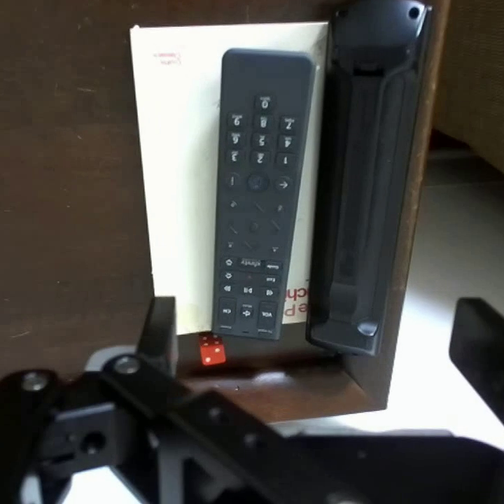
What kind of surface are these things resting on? Dark brown wood with a raised edge
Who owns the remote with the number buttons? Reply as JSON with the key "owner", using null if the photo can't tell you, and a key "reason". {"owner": null, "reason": "The photo doesn't show who the remote belongs to."}
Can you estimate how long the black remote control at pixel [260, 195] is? In the real world, the longest dimension of the black remote control at pixel [260, 195] is about 17.0 cm.
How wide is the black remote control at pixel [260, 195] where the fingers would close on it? Side to side, the width of the black remote control at pixel [260, 195] is about 4.5 cm.
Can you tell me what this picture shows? A black gripper is over a dark wooden surface with a raised edge, which holds a dark remote with number buttons on a cream printed sheet or booklet, a long glossy black object beside it, and a red die.
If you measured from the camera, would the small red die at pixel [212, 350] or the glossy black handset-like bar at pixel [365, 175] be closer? Between the small red die at pixel [212, 350] and the glossy black handset-like bar at pixel [365, 175], the one that comes first in depth is the glossy black handset-like bar.
